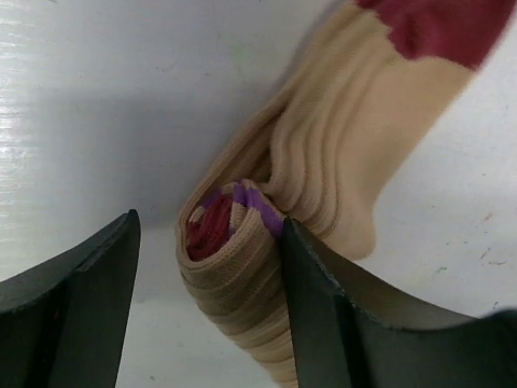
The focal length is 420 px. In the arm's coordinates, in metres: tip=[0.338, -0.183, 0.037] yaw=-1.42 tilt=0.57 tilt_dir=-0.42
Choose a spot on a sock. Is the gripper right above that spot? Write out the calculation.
Sock: at (400, 49)
Where the gripper would land: (211, 225)
Offset right in the image ≈ 0.076 m
Offset up in the image ≈ 0.056 m
Image right, in the arm's axes = (cos(yaw), sin(yaw)) = (cos(-1.42), sin(-1.42)) = (0.150, -0.989)
Image up, in the arm's axes = (-sin(yaw), cos(yaw)) = (0.989, 0.150)
Move = offset right * image right + offset up * image up = 0.076 * (0.150, -0.989) + 0.056 * (0.989, 0.150) = (0.067, -0.067) m
Goal = tip + move = (0.338, -0.183) + (0.067, -0.067) = (0.405, -0.250) m
Distance to move = sqrt(0.067^2 + (-0.067)^2) = 0.095 m
Lined up (within 0.02 m)? 0.095 >= 0.02, so no
